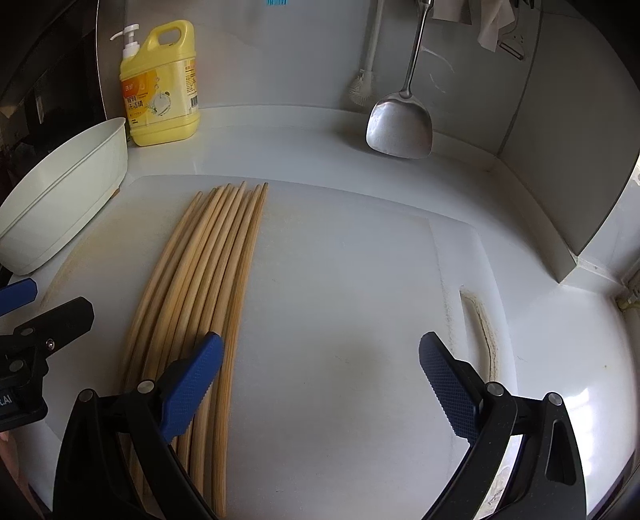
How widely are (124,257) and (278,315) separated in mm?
139

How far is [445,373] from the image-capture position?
0.264 feet

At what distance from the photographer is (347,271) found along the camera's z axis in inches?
6.42

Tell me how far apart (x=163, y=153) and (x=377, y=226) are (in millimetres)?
336

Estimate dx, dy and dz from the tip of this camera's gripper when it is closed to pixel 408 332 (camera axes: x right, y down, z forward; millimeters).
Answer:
(51, -1, 10)

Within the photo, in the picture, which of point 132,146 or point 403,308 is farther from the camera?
point 132,146

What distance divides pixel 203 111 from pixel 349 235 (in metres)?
0.38

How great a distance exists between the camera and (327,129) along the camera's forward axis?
359 mm

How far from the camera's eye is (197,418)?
0.09 meters

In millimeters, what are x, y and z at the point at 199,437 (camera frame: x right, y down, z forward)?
(-57, 77, 86)

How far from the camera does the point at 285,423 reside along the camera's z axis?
4.00 inches

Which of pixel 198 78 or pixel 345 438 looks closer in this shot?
pixel 345 438

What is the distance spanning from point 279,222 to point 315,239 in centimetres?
3.3

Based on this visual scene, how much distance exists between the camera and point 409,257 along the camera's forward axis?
0.582 feet

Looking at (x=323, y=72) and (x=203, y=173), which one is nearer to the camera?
(x=203, y=173)

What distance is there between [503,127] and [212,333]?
0.52 metres

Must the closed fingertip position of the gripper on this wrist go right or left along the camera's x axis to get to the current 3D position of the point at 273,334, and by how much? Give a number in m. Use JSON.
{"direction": "left", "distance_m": 0.028}

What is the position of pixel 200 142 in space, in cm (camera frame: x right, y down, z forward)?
(-18.8, -20.1, 30.8)

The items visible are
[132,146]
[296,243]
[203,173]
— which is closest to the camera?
[296,243]

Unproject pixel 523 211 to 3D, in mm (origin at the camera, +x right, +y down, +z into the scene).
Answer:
(314, -97, 281)

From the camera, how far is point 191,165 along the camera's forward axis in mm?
259

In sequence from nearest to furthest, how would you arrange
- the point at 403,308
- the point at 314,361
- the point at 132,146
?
the point at 314,361, the point at 403,308, the point at 132,146

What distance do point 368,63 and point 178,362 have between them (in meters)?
0.41

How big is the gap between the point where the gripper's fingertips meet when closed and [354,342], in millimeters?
17

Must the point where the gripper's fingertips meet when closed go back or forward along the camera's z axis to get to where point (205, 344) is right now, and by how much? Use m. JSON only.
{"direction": "back", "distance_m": 0.035}

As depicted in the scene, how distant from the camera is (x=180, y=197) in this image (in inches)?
7.87

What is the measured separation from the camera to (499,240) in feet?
0.76
